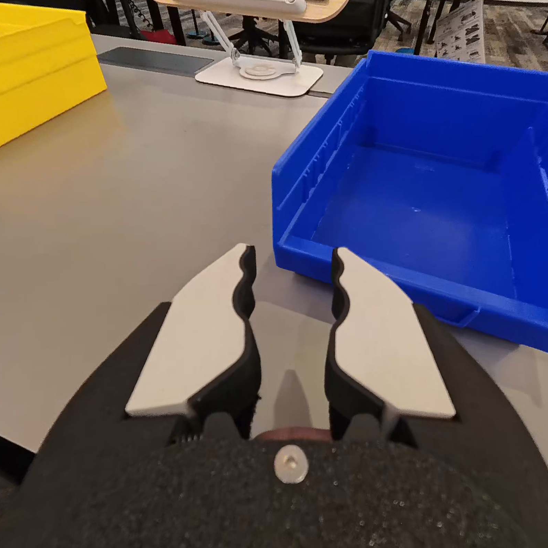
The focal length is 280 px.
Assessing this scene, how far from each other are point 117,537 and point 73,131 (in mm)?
527

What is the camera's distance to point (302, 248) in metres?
0.20

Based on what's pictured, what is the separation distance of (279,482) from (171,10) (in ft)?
11.26

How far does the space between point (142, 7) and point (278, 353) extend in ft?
15.27

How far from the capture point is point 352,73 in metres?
0.27

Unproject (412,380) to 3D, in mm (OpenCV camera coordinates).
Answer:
(34, 26, 66)

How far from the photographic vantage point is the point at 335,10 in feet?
1.24

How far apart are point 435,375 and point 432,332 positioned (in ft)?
0.05

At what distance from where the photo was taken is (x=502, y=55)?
271.6 centimetres

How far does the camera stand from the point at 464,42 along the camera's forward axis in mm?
1666

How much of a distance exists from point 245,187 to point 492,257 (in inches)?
10.57

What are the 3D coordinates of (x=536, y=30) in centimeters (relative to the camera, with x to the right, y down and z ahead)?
(340.3, -314.6, 328.6)

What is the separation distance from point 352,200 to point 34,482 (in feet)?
1.02

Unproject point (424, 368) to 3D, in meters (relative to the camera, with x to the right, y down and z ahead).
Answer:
(0.039, 0.024, 0.068)

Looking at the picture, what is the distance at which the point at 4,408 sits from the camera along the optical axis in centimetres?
19.3

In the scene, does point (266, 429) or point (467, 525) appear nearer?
point (467, 525)

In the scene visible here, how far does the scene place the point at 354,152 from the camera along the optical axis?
362 millimetres

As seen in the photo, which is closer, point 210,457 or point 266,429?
point 210,457

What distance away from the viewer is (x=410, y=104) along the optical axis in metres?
0.33

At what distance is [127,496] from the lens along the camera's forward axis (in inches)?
1.87
